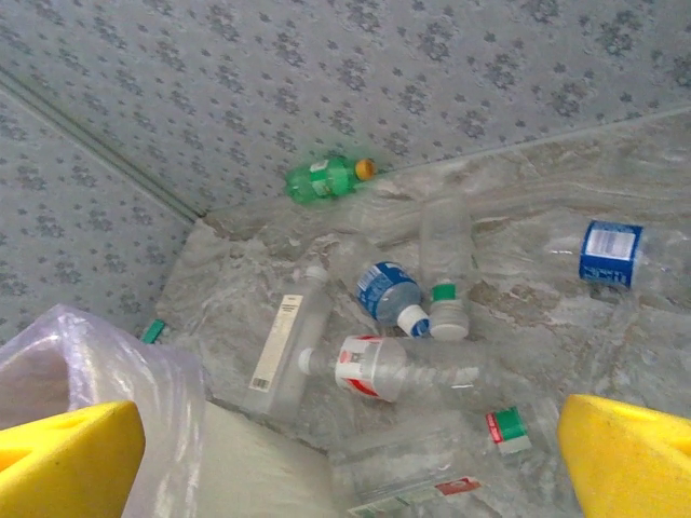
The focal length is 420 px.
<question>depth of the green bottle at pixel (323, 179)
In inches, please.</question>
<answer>approximately 25.9 inches</answer>
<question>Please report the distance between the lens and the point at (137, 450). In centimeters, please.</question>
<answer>approximately 9.3 centimeters</answer>
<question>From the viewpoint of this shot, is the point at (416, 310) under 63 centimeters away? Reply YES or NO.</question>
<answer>YES</answer>
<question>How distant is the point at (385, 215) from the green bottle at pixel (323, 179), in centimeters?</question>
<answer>approximately 11.8 centimeters</answer>
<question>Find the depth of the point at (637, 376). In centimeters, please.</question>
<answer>approximately 35.1 centimeters</answer>
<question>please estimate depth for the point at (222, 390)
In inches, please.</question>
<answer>approximately 24.3 inches</answer>
